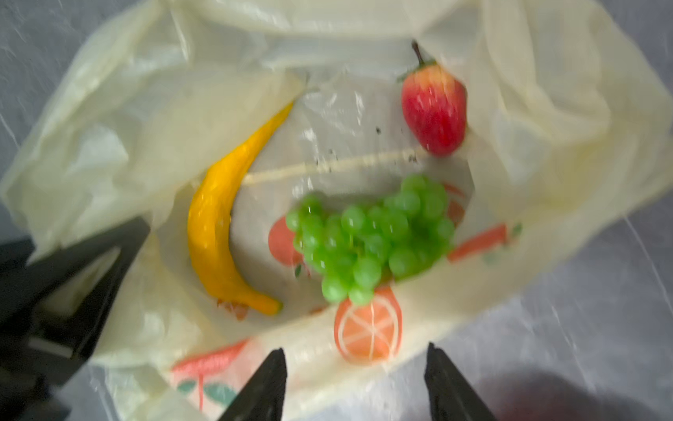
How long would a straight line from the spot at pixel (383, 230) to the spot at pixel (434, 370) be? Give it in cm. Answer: 9.4 cm
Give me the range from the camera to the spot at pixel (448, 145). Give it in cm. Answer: 21.3 cm
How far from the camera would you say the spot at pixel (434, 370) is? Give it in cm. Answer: 9.2 cm
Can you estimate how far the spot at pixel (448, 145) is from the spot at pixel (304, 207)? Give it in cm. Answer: 13.1 cm
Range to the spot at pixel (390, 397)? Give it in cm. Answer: 23.2 cm
